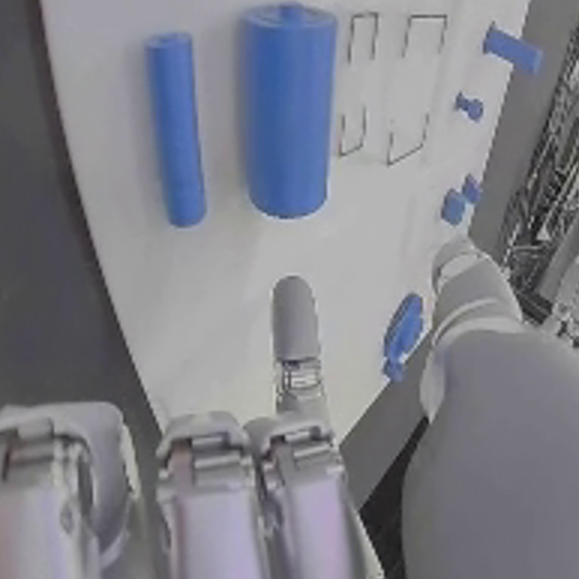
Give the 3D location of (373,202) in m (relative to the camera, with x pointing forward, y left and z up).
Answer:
(0.257, -0.053, 0.045)

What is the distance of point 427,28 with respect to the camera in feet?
0.708

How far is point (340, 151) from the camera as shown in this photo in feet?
0.667

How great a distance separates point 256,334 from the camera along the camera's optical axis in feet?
0.727

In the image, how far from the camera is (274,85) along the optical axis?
13.7 centimetres

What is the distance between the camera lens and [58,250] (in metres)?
0.130

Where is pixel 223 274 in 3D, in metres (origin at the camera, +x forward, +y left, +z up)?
(0.186, 0.030, 0.006)

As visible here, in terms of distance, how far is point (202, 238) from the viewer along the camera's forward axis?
17.0cm

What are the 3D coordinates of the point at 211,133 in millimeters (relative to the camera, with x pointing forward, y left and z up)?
(153, 31, 47)

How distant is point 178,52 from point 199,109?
0.098ft

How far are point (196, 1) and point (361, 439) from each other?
1.382 ft

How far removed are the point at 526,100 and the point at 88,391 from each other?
0.514m

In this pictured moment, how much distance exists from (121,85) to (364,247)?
7.42 inches

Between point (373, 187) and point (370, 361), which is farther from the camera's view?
point (370, 361)

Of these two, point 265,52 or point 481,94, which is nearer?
point 265,52

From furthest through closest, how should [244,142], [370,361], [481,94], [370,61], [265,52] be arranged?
[370,361], [481,94], [370,61], [244,142], [265,52]

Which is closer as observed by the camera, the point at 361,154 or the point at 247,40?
the point at 247,40

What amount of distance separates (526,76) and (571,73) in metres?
0.254

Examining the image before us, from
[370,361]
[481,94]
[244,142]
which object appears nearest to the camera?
[244,142]

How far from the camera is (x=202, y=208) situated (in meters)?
0.149

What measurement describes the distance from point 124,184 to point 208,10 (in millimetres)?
54

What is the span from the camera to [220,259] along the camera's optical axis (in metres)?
0.182

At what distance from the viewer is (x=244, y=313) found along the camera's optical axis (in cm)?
20.7
